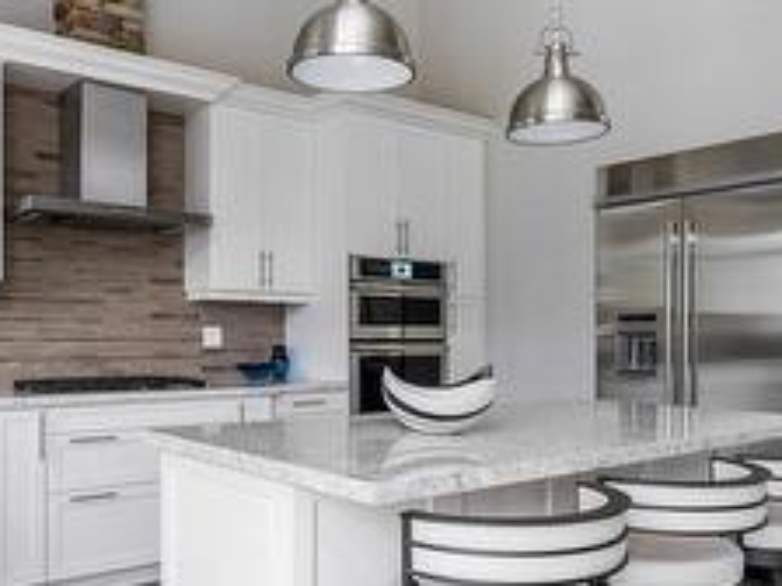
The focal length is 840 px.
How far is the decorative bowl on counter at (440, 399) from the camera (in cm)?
207.8
